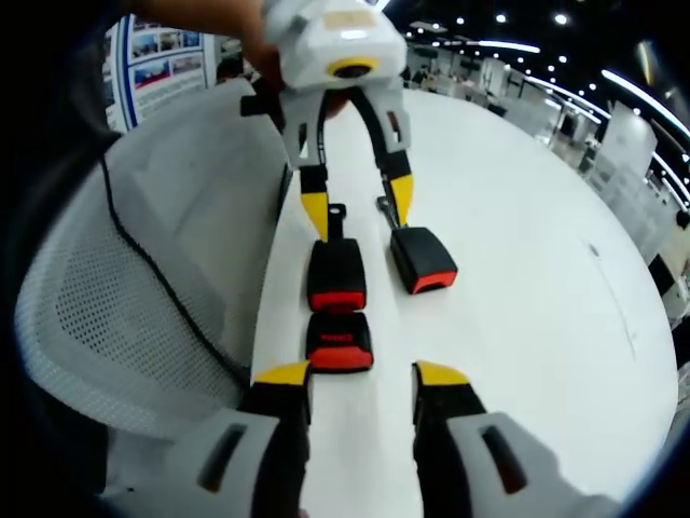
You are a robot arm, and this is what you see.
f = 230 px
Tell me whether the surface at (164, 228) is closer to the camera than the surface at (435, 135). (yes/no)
Yes
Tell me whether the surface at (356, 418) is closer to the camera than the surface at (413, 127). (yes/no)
Yes
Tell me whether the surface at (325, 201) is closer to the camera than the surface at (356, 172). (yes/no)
Yes
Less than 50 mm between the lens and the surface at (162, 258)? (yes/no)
No
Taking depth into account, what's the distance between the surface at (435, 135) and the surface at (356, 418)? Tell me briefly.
Estimated: 650 mm.
